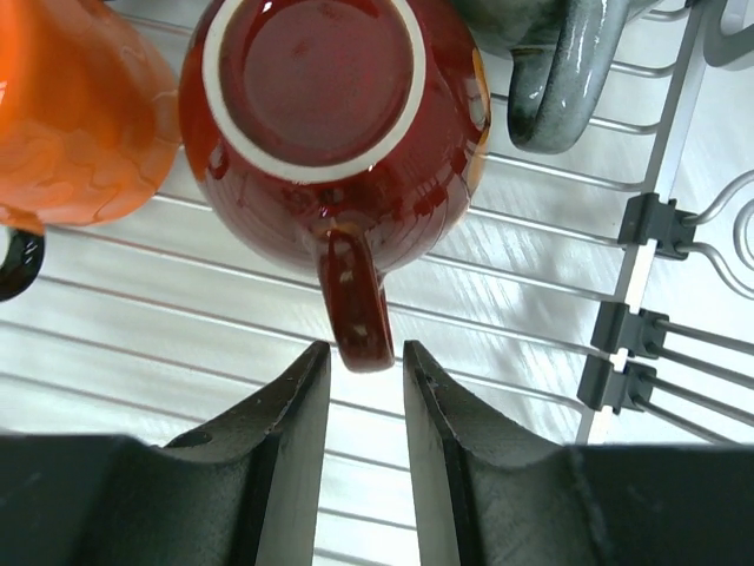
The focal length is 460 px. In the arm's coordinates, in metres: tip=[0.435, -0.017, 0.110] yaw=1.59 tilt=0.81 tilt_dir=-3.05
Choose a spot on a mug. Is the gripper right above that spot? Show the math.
Mug: at (336, 114)
Spot straight below the gripper: (365, 349)
Offset right in the picture ~ -0.006 m
Offset up in the picture ~ 0.065 m
Picture right, in the arm's axes = (cos(yaw), sin(yaw)) = (cos(1.59), sin(1.59)) = (-0.019, 1.000)
Picture up, in the arm's axes = (-sin(yaw), cos(yaw)) = (-1.000, -0.019)
Move = offset right * picture right + offset up * picture up = -0.006 * (-0.019, 1.000) + 0.065 * (-1.000, -0.019) = (-0.065, -0.007) m
Goal = tip + move = (0.435, -0.017) + (-0.065, -0.007) = (0.370, -0.024) m
Length of the move = sqrt((-0.065)**2 + (-0.007)**2) = 0.065 m
Lined up (within 0.02 m)? 0.065 >= 0.02, so no
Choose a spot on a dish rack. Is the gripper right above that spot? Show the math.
Dish rack: at (153, 321)
Spot straight below the gripper: (365, 349)
Offset right in the picture ~ -0.119 m
Offset up in the picture ~ -0.005 m (measured parallel to the ground, though from here the point appears above the landing spot)
Picture right, in the arm's axes = (cos(yaw), sin(yaw)) = (cos(1.59), sin(1.59)) = (-0.019, 1.000)
Picture up, in the arm's axes = (-sin(yaw), cos(yaw)) = (-1.000, -0.019)
Move = offset right * picture right + offset up * picture up = -0.119 * (-0.019, 1.000) + (-0.005) * (-1.000, -0.019) = (0.007, -0.119) m
Goal = tip + move = (0.435, -0.017) + (0.007, -0.119) = (0.442, -0.136) m
Length of the move = sqrt(0.007**2 + (-0.119)**2) = 0.119 m
Lined up (within 0.02 m)? 0.119 >= 0.02, so no
